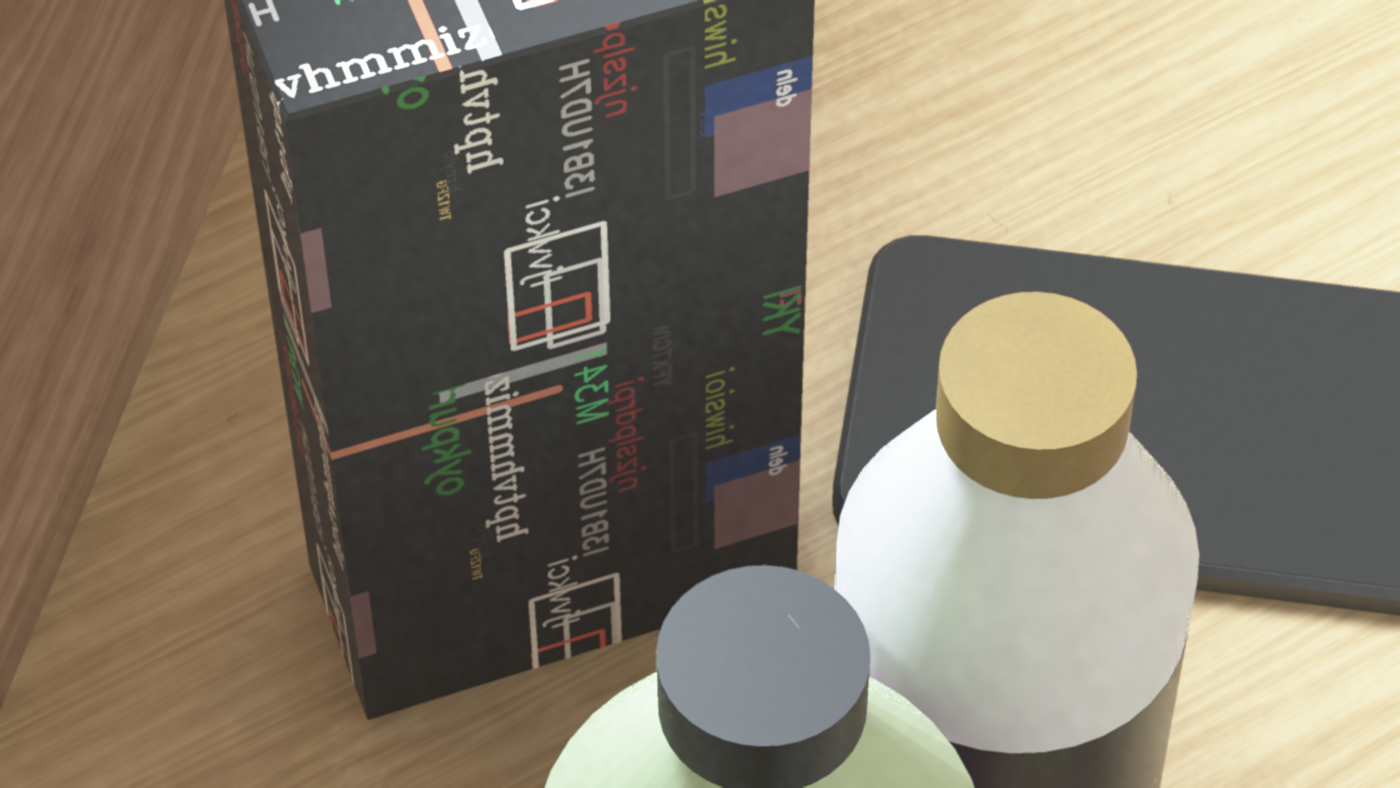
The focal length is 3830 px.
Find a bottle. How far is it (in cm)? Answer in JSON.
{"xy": [1028, 556], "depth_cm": 59.2}
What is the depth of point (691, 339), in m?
0.671
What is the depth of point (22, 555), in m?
0.734
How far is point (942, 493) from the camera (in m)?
0.595
